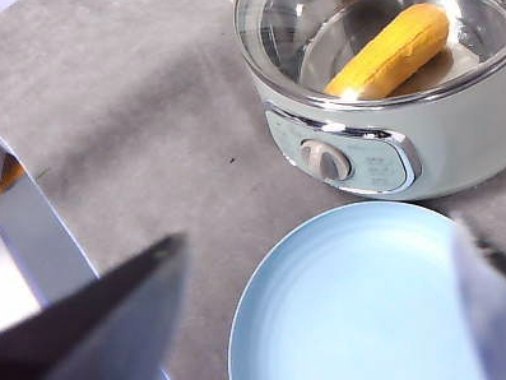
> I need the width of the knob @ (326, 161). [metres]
Looks like 0.038 metres.
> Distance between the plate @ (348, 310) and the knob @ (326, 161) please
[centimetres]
approx 11.3 centimetres
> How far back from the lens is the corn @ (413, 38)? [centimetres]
It's 45.4 centimetres away.
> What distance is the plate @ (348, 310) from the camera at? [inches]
Roughly 16.5 inches from the viewpoint.
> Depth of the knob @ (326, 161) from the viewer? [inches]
The depth is 15.7 inches.
